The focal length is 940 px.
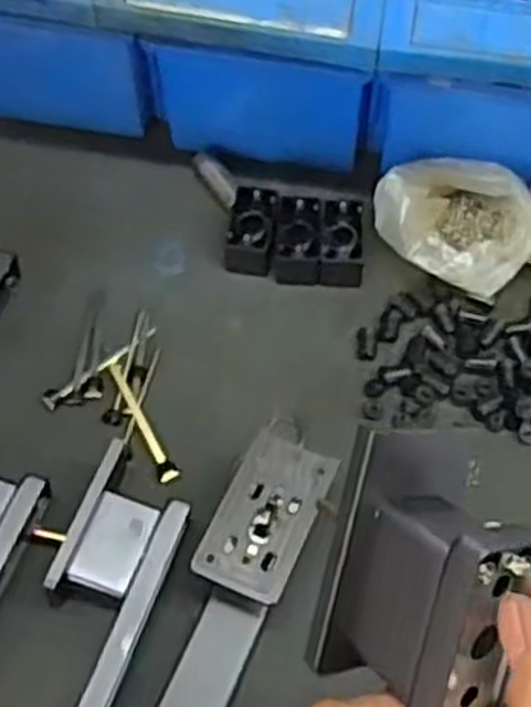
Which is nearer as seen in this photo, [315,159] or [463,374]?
[463,374]

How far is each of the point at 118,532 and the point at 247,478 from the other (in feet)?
0.24

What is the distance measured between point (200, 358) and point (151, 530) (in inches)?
5.17

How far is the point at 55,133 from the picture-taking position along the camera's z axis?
2.336 ft

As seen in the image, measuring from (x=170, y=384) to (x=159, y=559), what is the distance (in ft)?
0.41

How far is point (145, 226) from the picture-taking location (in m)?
0.66

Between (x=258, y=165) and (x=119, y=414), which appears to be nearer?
(x=119, y=414)

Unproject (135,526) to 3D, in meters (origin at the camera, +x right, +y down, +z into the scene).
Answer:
(-0.069, 0.092, 0.520)

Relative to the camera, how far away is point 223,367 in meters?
0.61

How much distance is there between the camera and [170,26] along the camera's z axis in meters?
0.51

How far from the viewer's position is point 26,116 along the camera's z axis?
2.286ft

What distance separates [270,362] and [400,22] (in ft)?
0.77

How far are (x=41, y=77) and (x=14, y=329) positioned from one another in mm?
181

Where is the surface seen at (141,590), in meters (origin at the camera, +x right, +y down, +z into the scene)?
(-0.064, 0.122, 0.506)

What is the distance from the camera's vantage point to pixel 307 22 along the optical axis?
48.8cm

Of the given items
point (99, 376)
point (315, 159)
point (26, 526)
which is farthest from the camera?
point (315, 159)

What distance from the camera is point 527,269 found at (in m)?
0.62

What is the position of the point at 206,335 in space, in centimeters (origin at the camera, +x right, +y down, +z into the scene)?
(-3.8, -1.3, 62.0)

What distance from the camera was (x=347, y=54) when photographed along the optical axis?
0.49 metres

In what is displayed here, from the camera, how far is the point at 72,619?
0.53m

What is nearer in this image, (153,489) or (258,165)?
(153,489)

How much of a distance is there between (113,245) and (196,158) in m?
0.09

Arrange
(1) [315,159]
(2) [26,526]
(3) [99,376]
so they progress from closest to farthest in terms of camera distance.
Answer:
(2) [26,526] < (3) [99,376] < (1) [315,159]
